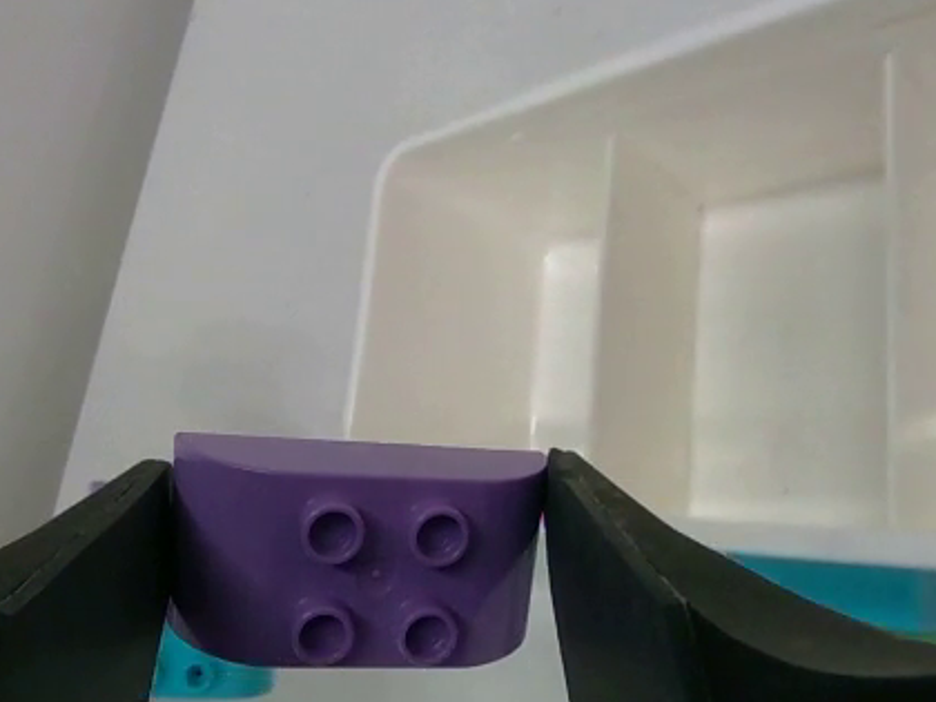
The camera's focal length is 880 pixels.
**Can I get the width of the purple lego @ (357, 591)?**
about 3.4 centimetres

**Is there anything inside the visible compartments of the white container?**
No, the compartments that can be seen are empty.

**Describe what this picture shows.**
Two dark gripper fingers hold a purple toy block with four round studs near an off-white divided tray on a pale surface, with bits of teal objects partly in view.

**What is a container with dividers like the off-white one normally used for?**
Sorting and storing small items.

